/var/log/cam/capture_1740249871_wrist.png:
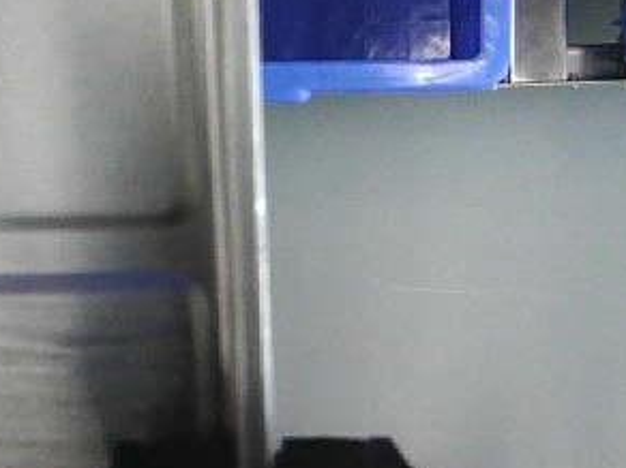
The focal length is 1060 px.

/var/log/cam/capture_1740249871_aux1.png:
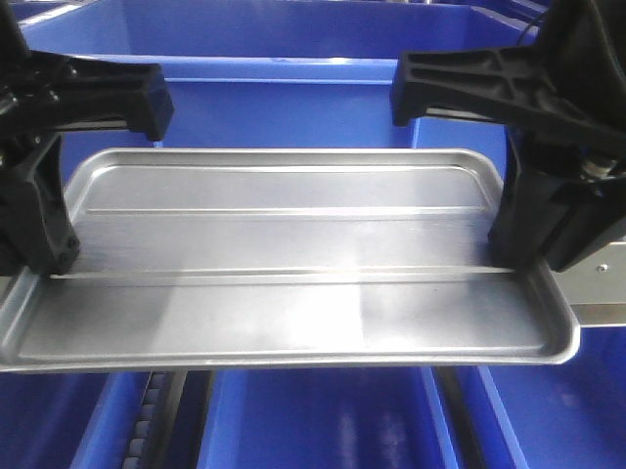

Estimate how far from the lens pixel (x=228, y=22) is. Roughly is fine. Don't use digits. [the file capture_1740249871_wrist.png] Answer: One hundred fifteen millimetres.
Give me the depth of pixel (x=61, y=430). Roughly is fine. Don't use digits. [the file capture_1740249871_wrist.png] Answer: One hundred twenty-seven millimetres.
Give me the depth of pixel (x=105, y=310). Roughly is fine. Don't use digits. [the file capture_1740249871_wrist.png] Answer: One hundred twenty-four millimetres.
